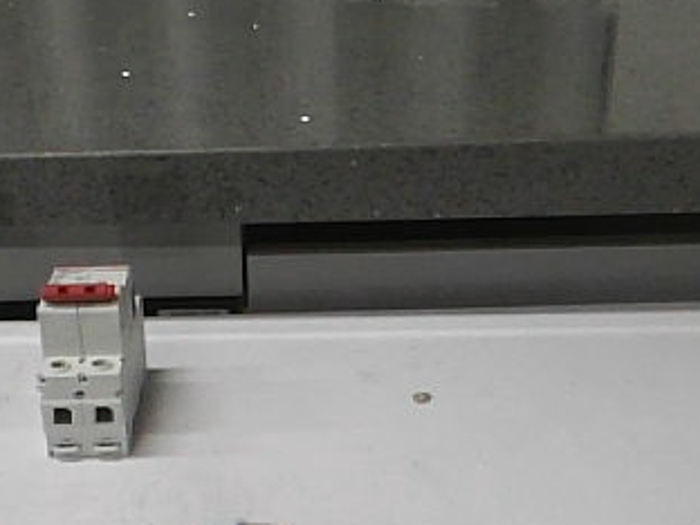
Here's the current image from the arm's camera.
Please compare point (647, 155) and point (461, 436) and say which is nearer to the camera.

Point (461, 436)

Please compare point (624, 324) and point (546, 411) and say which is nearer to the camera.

Point (546, 411)

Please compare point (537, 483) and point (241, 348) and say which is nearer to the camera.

Point (537, 483)

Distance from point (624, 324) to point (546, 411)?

0.101 m

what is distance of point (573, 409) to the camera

0.508 m

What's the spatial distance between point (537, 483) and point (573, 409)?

0.064 m

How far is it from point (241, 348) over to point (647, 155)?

0.218 m

